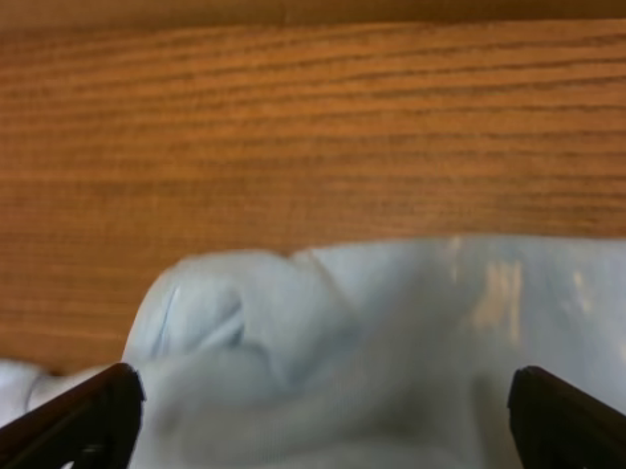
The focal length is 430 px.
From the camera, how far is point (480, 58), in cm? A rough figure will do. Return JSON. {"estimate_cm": 16}
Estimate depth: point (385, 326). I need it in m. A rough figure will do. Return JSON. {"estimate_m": 0.13}
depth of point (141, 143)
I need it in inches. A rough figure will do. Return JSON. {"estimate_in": 7}
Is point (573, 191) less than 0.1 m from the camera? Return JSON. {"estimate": false}
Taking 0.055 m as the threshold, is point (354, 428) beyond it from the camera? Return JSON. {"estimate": true}
